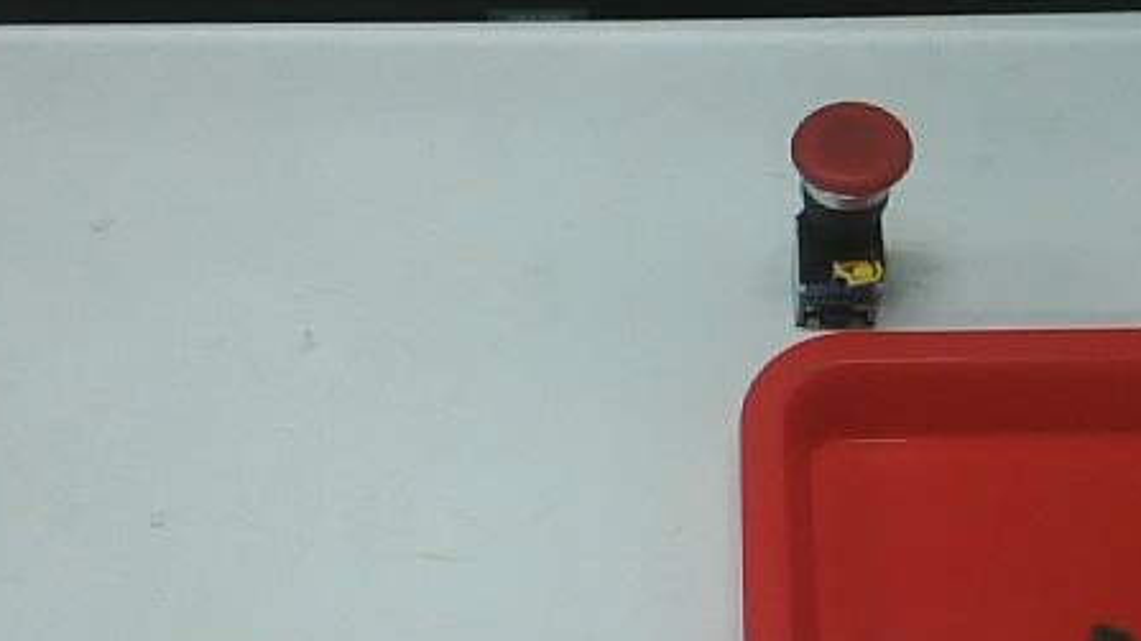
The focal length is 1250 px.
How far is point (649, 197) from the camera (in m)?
0.484
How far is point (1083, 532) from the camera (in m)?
0.401
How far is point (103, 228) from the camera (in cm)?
47.7
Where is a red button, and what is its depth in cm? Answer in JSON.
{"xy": [851, 146], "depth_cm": 39.4}
